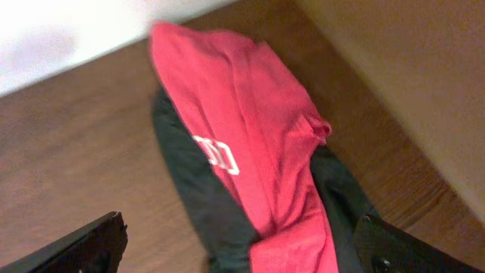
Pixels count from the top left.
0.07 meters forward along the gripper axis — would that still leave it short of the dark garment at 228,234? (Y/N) Y
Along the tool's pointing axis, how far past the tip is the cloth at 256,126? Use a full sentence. Along the tool axis, the cloth at 256,126 sits beyond the tool tip by 20.7 centimeters.
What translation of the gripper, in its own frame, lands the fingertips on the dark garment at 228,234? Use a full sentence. It's 1.4 centimeters to the left, 14.2 centimeters down and 13.1 centimeters forward in the gripper's frame.
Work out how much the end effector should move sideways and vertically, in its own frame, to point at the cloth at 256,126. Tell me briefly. Shift 1.8 centimeters to the right and 4.4 centimeters down.
